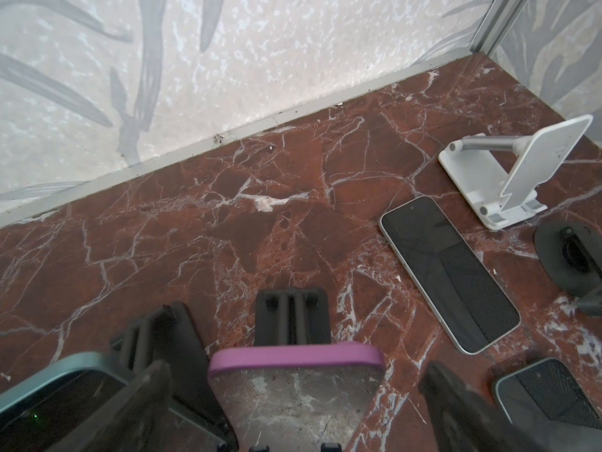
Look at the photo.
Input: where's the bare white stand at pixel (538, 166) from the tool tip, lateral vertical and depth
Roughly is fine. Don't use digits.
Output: right by nine inches, up by one inch and forward by seven inches
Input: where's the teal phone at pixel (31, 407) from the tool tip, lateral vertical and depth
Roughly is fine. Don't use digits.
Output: left by four inches, down by zero inches and back by zero inches
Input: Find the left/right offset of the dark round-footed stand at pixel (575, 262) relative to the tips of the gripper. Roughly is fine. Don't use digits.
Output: right by twelve inches
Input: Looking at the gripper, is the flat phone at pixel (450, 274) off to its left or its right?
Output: right
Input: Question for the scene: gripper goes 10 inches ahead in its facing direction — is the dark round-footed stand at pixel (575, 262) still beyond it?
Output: nope
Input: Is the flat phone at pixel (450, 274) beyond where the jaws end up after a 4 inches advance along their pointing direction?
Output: yep
